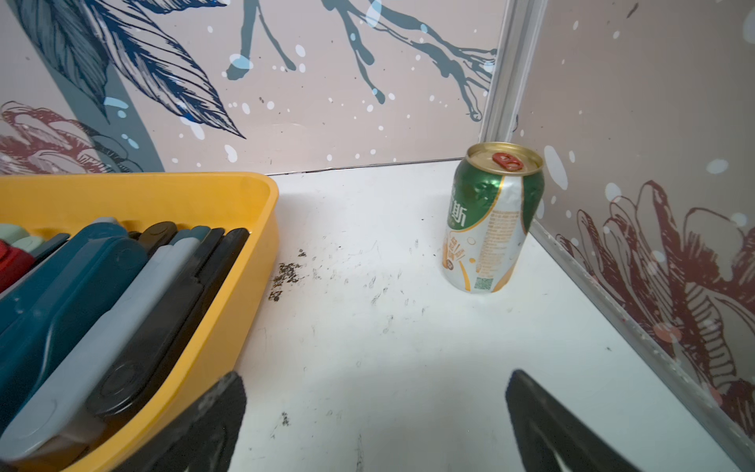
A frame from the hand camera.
Q1. What's the distance from my viewpoint to the can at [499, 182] in millimetres? Roughly is fine.
A1. 181

Q2. Work out how far left or right the can is from the claw. In millimetres, please. Roughly is fine.
A2. right 83

Q3. In the gripper's own coordinates, how far up or down is the can from its approach axis in millimetres? Roughly is fine.
A3. up 36

